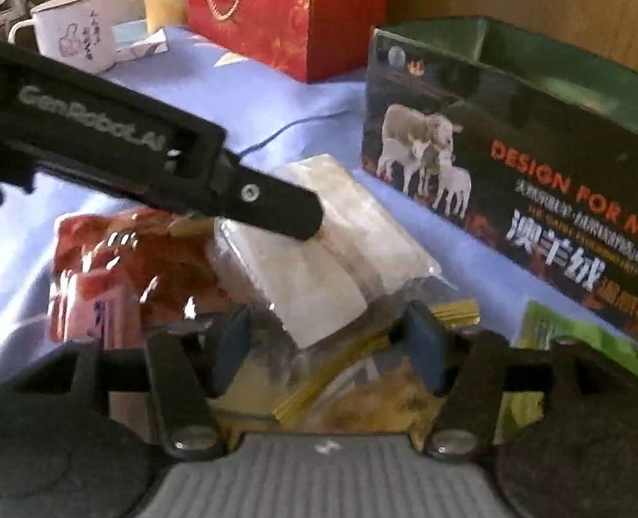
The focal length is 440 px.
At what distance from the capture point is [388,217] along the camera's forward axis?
6.67 inches

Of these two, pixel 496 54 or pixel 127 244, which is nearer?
pixel 127 244

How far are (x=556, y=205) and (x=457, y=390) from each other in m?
0.12

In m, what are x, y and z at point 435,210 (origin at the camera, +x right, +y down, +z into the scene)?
(0.060, -0.024, 0.219)

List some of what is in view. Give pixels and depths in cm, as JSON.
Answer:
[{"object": "yellow-edged wrapper", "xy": [331, 376], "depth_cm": 15.1}]

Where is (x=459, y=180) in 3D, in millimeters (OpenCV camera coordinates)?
(66, -36, 199)

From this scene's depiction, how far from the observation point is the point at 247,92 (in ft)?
1.03

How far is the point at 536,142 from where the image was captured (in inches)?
6.21

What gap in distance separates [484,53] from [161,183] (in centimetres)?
26.4

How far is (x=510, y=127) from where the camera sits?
164 millimetres

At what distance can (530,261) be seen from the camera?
18.6 centimetres

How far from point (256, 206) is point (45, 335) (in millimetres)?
113

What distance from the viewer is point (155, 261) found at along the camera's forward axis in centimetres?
17.3

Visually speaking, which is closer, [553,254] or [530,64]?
[553,254]

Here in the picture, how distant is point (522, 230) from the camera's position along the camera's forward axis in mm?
182

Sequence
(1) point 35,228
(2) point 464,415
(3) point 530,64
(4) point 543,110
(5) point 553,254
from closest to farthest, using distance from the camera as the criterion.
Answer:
(2) point 464,415
(4) point 543,110
(5) point 553,254
(1) point 35,228
(3) point 530,64

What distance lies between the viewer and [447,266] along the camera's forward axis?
19.2cm

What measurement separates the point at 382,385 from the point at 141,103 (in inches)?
4.58
